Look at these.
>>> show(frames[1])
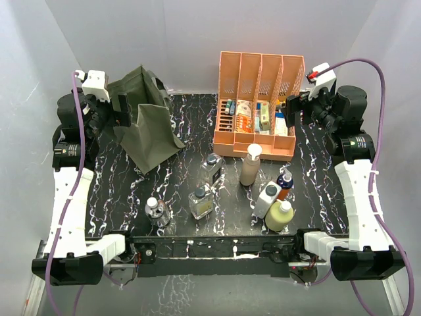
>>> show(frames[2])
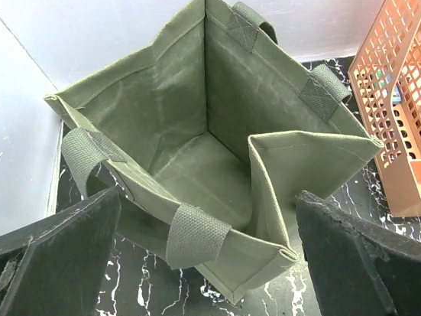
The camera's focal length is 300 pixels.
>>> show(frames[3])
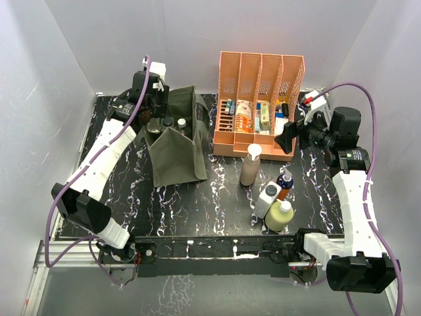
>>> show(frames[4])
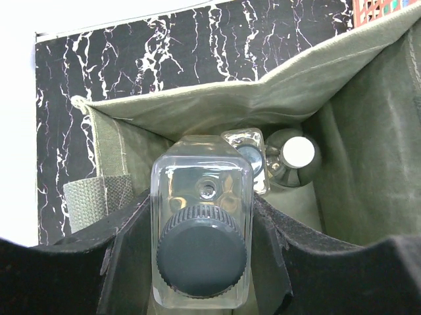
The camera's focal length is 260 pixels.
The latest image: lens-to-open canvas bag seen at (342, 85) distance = 20.3 cm
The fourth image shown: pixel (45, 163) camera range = 49.4 cm
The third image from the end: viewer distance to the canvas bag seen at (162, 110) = 40.9 cm
